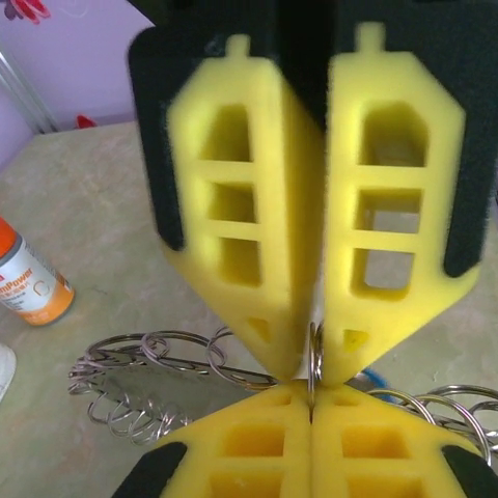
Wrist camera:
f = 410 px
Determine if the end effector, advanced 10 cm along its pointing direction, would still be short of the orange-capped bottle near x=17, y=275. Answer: yep
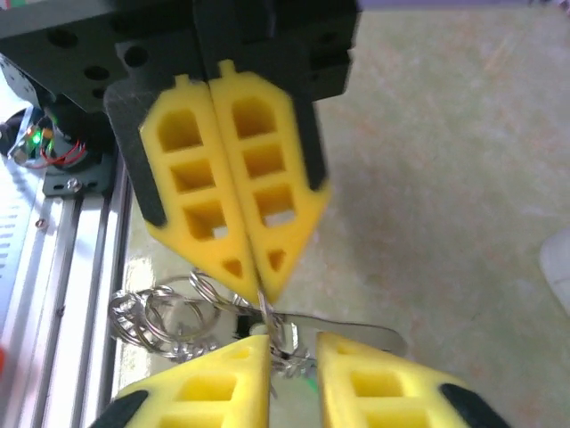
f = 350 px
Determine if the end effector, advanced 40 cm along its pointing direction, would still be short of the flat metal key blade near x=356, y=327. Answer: nope
